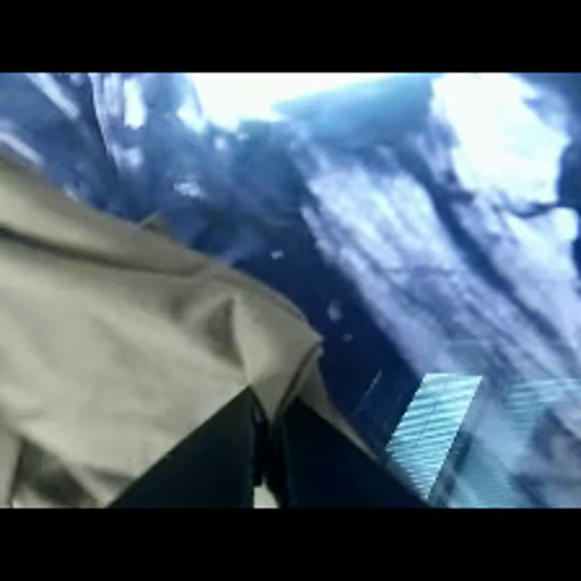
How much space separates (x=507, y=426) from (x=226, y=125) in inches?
4.65

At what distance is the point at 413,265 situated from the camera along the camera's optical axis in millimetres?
157

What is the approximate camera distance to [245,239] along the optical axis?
0.18 metres

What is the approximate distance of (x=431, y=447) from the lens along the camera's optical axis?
0.20 metres

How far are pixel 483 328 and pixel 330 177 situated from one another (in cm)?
5.7

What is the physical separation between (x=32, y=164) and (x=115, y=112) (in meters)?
0.05

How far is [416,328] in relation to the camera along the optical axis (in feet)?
0.56

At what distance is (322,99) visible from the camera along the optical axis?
14.1 centimetres

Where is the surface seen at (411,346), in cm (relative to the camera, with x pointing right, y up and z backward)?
(4.6, -0.7, -17.6)

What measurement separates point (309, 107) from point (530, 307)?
2.88 inches

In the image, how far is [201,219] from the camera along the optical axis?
0.19m

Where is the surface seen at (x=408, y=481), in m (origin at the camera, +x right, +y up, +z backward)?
(0.056, -0.057, -0.215)

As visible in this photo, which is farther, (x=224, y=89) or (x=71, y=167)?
(x=71, y=167)

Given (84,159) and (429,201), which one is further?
(84,159)

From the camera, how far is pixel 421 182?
0.14m

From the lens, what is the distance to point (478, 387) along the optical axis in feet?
0.57

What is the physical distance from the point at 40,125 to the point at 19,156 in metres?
0.02

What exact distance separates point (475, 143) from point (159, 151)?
3.63 inches

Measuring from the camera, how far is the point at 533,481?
18.4 centimetres

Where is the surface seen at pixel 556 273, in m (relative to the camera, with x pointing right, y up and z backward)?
(0.070, 0.011, -0.138)

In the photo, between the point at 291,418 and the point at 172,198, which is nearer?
the point at 291,418
